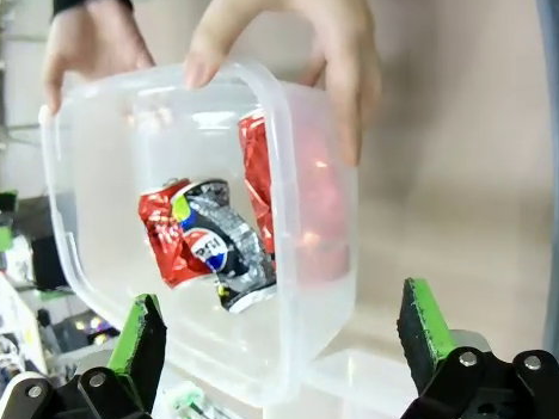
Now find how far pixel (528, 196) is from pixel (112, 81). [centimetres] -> 34.4
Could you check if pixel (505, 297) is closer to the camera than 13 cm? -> nope
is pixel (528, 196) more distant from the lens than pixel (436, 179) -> nope
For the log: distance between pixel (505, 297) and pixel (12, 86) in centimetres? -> 357.5
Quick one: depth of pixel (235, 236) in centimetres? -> 34.4
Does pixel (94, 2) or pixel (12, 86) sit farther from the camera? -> pixel (12, 86)
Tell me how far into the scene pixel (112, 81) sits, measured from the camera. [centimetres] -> 32.7
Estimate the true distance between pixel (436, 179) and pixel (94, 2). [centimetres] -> 34.0
